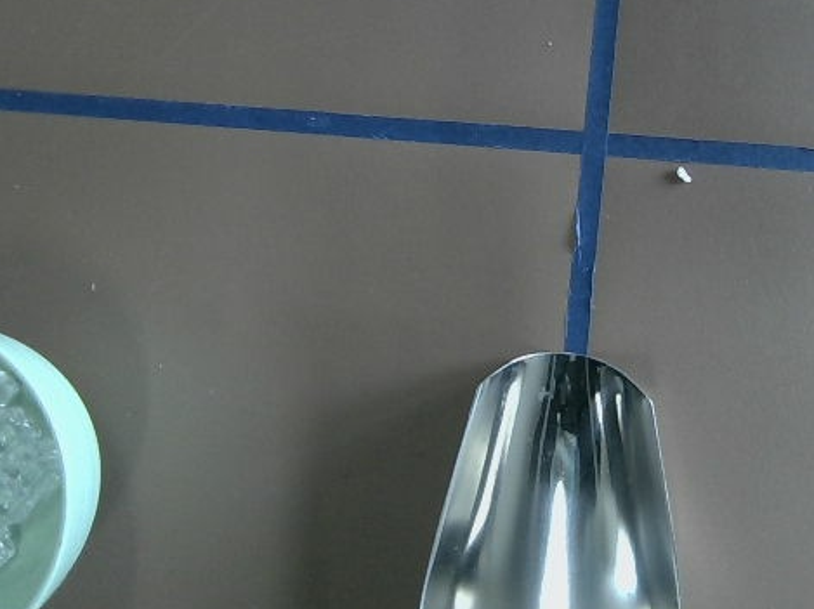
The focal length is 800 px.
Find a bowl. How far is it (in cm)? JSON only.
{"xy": [78, 483], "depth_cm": 31.5}
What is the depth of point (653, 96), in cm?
34.0
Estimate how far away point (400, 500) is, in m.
0.34
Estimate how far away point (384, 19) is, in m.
0.35
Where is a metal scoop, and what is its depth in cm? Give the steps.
Pixel: (551, 516)
Opposite edges: (445, 503), (667, 503)
Apparent size = 667 - 445 = 222 px
Physical size ≈ 8.9 cm
Distance = focal length · physical size / apparent size = 800 · 8.9 / 222 = 32.1 cm
